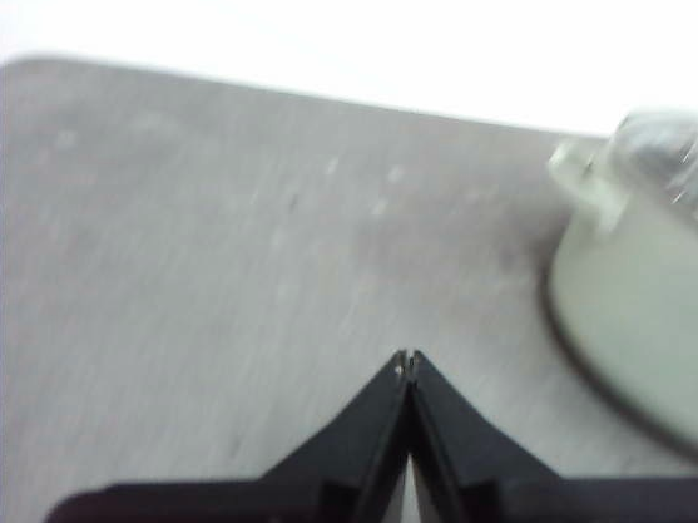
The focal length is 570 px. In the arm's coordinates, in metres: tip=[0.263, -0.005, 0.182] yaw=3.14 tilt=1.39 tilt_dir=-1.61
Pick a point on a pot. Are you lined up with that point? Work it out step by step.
Pot: at (676, 274)
Where the gripper would land if lowered straight down: below the image
Gap right in the image ≈ 0.155 m
Gap up in the image ≈ 0.155 m
Image right, in the arm's axes = (cos(yaw), sin(yaw)) = (cos(3.14), sin(3.14)) = (-1.000, 0.002)
Image up, in the arm's axes = (-sin(yaw), cos(yaw)) = (-0.002, -1.000)
Move = gap right × image right + gap up × image up = 0.155 × (-1.000, 0.002) + 0.155 × (-0.002, -1.000) = (-0.155, -0.155) m
New position = tip + move = (0.263, -0.005) + (-0.155, -0.155) = (0.108, -0.160) m
Distance to move = √((-0.155)² + (-0.155)²) = 0.219 m
Lined up (within 0.02 m)? 0.219 ≥ 0.02, so no
